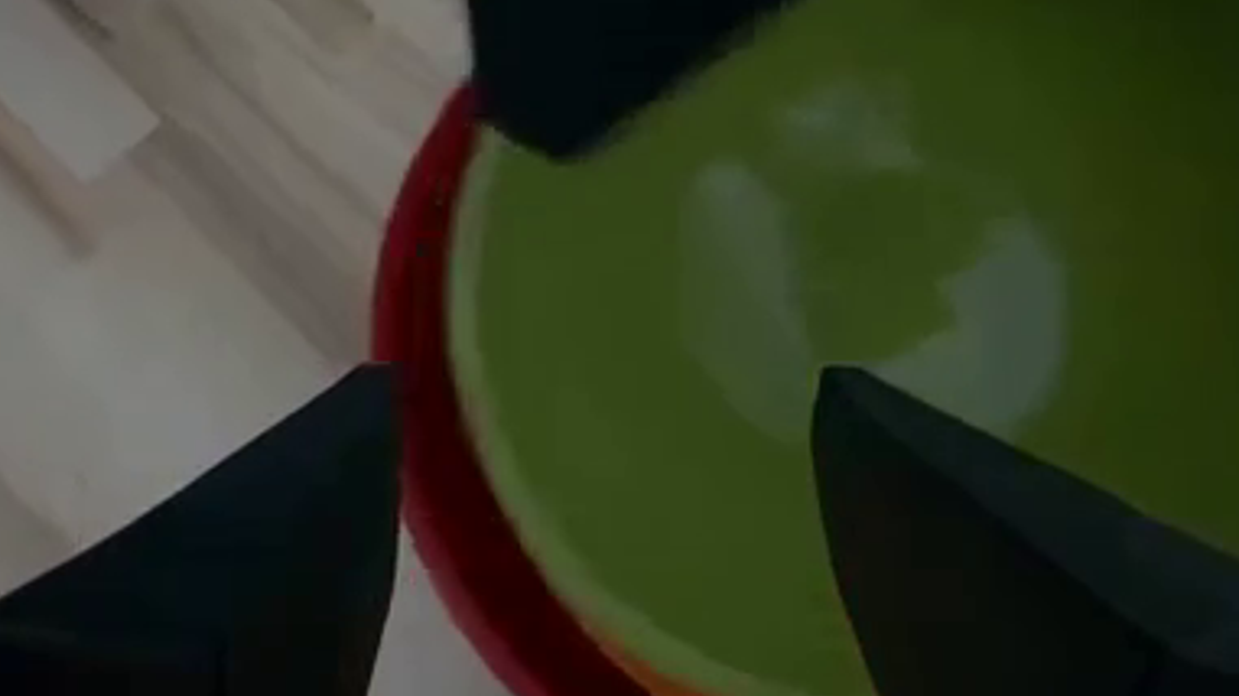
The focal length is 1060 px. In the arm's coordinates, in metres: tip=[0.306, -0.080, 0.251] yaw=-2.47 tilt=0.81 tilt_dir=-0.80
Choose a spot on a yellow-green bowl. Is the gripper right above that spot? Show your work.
Yellow-green bowl: pixel (1032, 183)
Where the gripper would land: (622, 620)
Error right in the image ≈ 0.123 m
Error up in the image ≈ 0.112 m
Image right, in the arm's axes = (cos(yaw), sin(yaw)) = (cos(-2.47), sin(-2.47)) = (-0.783, -0.622)
Image up, in the arm's axes = (-sin(yaw), cos(yaw)) = (0.622, -0.783)
Move = error right * image right + error up * image up = 0.123 * (-0.783, -0.622) + 0.112 * (0.622, -0.783) = (-0.027, -0.164) m
Target = tip + move = (0.306, -0.080) + (-0.027, -0.164) = (0.279, -0.244) m
Distance to move = sqrt((-0.027)^2 + (-0.164)^2) = 0.166 m
Lined up (within 0.02 m)? 0.166 >= 0.02, so no
